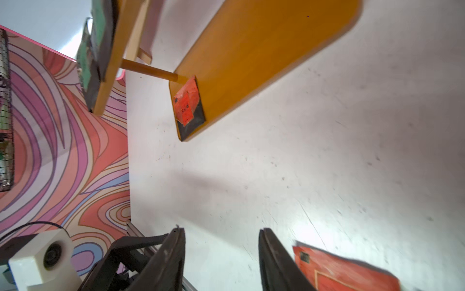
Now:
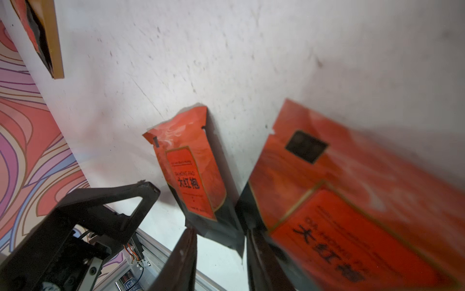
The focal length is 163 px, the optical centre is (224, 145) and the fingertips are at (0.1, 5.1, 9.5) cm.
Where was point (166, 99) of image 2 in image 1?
[341, 242]
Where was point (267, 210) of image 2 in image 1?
out of view
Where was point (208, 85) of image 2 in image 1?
[407, 269]
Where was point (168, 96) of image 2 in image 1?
[345, 242]
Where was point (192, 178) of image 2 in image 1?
out of view
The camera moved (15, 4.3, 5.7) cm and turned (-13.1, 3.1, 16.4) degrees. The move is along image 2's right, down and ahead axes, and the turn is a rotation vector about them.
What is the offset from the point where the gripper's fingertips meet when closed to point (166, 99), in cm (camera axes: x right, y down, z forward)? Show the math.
Same point in image 1: (341, 242)
Lens distortion: small
Corrected for the turn = (341, 242) rotated by (13.1, -3.1, -16.4) degrees = (335, 165)
Parallax in x = 335 - 166 = 169 px
Pixels from centre = 335 - 224 = 111 px
Depth = (focal length * move right - pixels from centre * move ahead) / parallax = (163 * 15 - 111 * 5.7) / 169 = (2445 - 632.7) / 169 = 1812.3 / 169 = 10.7 cm
Right of the camera ~ -3.8 cm
Down from the camera ~ -2.8 cm
From the fingertips = (right, down, depth) - fingertips = (-3.8, -2.8, 10.7) - (0.1, 5.1, 9.5) = (-3.9, -7.9, 1.2) cm
Would the fingertips close on that exact spot? no
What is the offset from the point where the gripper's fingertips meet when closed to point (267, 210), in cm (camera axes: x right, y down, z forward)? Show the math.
Same point in image 1: out of view, so can't triangulate
Estimated depth ~ 8.2 cm
Right of the camera ~ 2.2 cm
Down from the camera ~ 3.1 cm
From the fingertips = (right, down, depth) - fingertips = (2.2, 3.1, 8.2) - (0.1, 5.1, 9.5) = (2.1, -2.0, -1.3) cm
Would the fingertips close on that exact spot? no
